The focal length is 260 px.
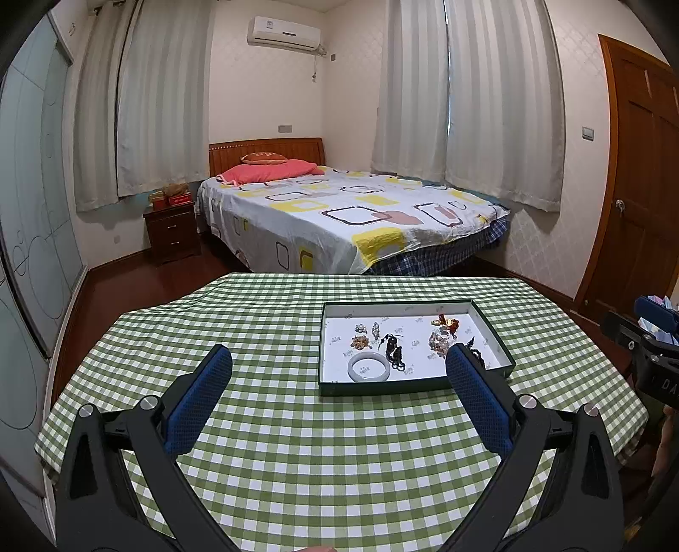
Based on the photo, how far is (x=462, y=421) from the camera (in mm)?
303

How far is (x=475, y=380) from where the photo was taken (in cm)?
8.1

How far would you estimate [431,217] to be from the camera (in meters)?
1.127

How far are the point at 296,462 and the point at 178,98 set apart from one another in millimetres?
2637

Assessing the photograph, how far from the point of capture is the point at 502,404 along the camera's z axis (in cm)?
6.6

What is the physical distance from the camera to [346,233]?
0.797 metres

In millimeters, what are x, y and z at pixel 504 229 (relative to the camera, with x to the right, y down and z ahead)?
(1068, -285, 1443)

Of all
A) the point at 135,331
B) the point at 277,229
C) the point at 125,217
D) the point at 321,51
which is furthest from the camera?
the point at 321,51

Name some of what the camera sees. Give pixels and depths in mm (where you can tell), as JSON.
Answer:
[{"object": "shallow tray", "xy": [327, 340]}, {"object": "dark beaded string", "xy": [393, 350]}, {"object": "green-checked cloth", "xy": [297, 425], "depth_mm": 312}, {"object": "pale bangle", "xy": [368, 367]}]

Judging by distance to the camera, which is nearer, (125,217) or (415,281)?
(415,281)

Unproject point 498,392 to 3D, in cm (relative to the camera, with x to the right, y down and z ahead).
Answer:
(5.5, 4.1, 7.2)

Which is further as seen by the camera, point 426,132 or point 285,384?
point 426,132

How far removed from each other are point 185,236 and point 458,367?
2321 millimetres

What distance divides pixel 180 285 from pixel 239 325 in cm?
143.3

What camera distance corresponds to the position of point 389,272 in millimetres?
868

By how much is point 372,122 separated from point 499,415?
2683 mm

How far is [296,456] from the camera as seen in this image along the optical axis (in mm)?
267

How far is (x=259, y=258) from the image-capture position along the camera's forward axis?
4.209 feet
